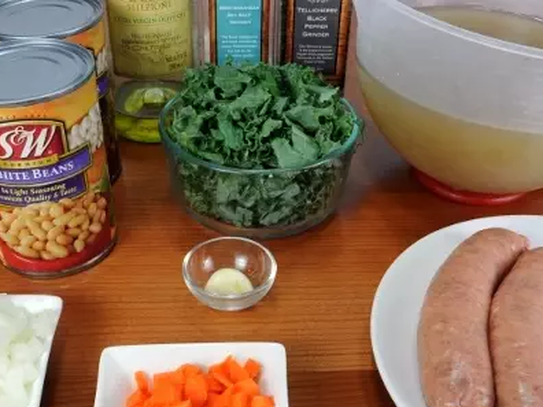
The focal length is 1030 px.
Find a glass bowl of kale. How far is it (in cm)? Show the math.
Pixel: (259, 148)
Edge pixels: (161, 136), (350, 159)
Size in pixels = sqrt((350 - 161)^2 + (159 - 136)^2) = 190 px
Physical size: about 12.2 cm
Depth = focal length * physical size / size in pixels = 1030 * 12.2 / 190 = 66.1 cm
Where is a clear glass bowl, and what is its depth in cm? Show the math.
Pixel: (239, 184)
Edge pixels: (172, 185), (344, 189)
Size in pixels = sqrt((344 - 172)^2 + (189 - 185)^2) = 172 px
Physical size: about 11.1 cm
Depth = focal length * physical size / size in pixels = 1030 * 11.1 / 172 = 66.5 cm
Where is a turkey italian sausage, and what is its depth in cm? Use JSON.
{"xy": [528, 350], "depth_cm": 52.8}
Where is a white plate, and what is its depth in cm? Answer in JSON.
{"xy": [166, 362], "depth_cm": 56.5}
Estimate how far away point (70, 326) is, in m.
0.616
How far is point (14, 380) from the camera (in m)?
0.542
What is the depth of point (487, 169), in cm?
64.2
